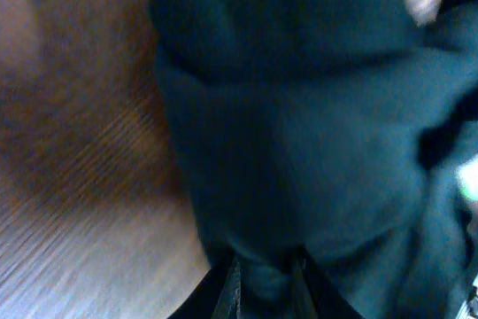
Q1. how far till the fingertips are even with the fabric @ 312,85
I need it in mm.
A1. 22 millimeters

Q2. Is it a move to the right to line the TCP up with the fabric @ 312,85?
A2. yes

